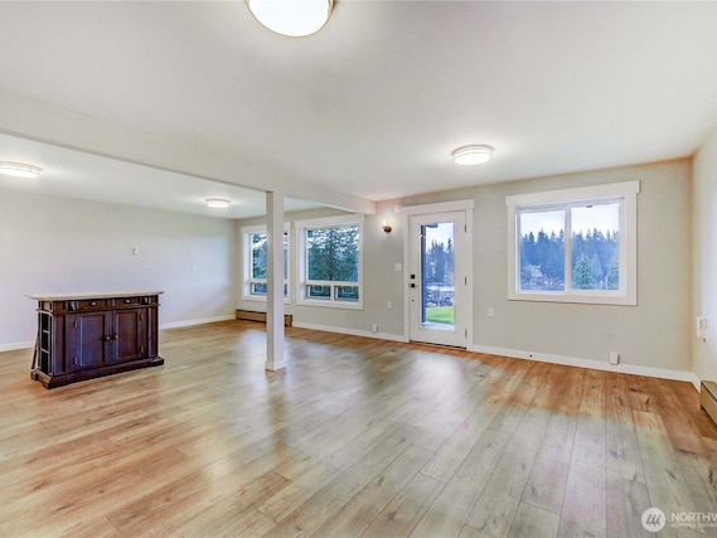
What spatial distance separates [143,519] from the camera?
161 cm

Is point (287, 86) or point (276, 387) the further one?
point (276, 387)

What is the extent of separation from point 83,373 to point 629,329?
20.0 ft

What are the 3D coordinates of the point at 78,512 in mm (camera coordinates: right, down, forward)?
(-1391, 1208, 1661)

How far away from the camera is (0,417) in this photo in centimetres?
269

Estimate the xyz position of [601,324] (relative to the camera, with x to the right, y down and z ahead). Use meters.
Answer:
(2.89, 0.66, 4.06)

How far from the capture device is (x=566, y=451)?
226 cm

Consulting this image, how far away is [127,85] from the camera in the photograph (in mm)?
2097

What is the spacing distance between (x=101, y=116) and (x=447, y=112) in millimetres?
2582

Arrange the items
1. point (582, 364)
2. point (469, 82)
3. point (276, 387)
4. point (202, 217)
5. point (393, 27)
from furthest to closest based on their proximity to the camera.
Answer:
point (202, 217) → point (582, 364) → point (276, 387) → point (469, 82) → point (393, 27)

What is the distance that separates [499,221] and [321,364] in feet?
10.1

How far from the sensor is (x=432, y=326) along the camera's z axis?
534 cm

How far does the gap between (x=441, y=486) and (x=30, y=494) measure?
222 cm

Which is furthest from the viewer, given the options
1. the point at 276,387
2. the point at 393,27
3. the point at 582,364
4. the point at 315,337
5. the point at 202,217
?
the point at 202,217

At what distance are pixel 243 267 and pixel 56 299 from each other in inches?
185

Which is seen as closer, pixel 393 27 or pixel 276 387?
pixel 393 27

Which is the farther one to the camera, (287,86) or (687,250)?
(687,250)

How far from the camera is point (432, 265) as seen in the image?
5.32 metres

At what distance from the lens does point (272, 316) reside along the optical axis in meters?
4.01

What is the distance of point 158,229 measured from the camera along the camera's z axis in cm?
675

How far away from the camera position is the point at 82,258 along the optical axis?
570 centimetres

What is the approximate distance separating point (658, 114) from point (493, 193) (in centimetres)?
221

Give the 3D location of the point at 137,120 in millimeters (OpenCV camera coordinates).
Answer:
(-1704, -1147, 2586)
